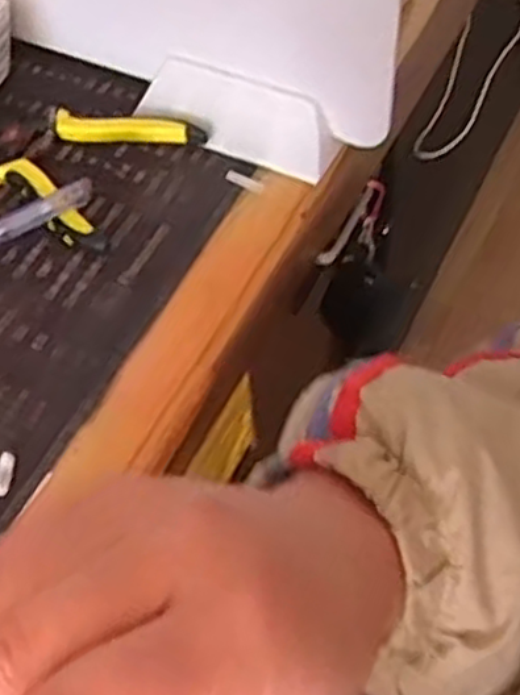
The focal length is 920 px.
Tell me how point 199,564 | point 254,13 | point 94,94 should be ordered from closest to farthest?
point 199,564
point 254,13
point 94,94

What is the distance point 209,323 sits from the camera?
0.50 meters

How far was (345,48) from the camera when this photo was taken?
1.680ft

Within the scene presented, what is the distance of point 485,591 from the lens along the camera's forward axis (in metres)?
0.29

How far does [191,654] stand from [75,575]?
34 millimetres

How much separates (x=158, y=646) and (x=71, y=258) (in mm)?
362

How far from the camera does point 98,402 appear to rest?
0.47 metres

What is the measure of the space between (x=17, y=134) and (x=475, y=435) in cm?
39.0

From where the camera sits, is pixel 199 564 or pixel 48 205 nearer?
pixel 199 564

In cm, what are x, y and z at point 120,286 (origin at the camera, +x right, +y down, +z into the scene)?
(-8.0, -3.5, 52.2)

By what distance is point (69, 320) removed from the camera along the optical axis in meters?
0.51

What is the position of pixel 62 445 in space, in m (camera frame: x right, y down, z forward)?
(-0.099, 0.048, 0.460)

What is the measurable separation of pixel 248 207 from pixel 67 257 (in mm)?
113

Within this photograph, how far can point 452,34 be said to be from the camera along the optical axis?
802 millimetres

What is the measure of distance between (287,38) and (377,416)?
0.30 m

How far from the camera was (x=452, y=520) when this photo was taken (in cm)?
28.8

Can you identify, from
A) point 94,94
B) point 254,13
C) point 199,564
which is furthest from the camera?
point 94,94

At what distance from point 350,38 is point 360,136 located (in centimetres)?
6.5

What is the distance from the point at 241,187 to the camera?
0.56 metres

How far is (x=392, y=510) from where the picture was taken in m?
0.28

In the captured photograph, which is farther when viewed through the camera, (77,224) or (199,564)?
(77,224)

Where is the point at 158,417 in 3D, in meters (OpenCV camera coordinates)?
(-0.052, 0.035, 0.469)
